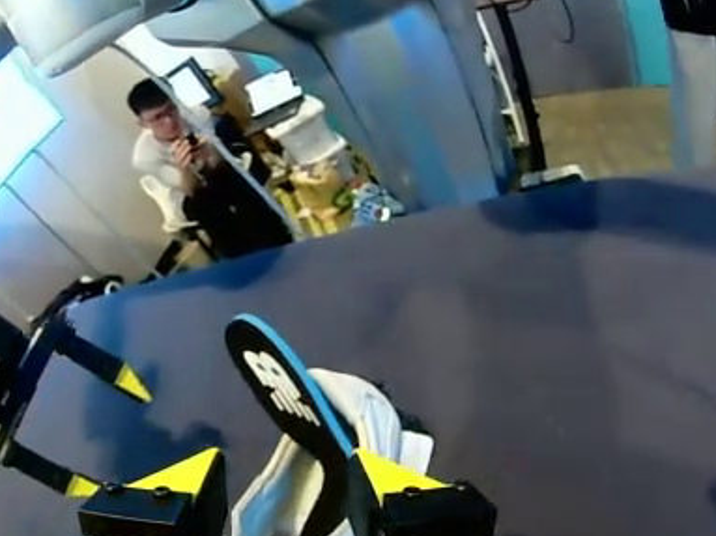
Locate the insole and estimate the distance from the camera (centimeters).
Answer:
[277, 387], 21.3 centimeters

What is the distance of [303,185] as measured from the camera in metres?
1.910

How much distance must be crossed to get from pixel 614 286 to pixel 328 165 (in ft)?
5.620

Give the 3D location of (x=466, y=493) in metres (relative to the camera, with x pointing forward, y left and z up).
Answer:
(0.077, -0.027, -0.050)

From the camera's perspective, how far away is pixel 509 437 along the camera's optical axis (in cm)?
27.2

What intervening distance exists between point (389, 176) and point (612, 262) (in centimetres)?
59.8

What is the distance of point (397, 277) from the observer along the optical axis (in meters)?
0.439

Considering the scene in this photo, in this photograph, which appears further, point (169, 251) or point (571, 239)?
point (169, 251)

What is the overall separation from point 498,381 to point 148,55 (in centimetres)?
274.9

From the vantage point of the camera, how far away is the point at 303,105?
1.975 metres

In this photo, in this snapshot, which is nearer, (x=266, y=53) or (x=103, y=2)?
(x=103, y=2)

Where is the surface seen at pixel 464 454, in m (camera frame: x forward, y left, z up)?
(0.278, -0.088, -0.142)

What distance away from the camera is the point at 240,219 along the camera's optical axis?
188.0cm

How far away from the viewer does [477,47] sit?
24.90 inches

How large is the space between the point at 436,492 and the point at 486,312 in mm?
300

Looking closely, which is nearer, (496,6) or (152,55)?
(496,6)

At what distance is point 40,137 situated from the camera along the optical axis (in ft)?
4.010

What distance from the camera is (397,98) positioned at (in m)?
0.659
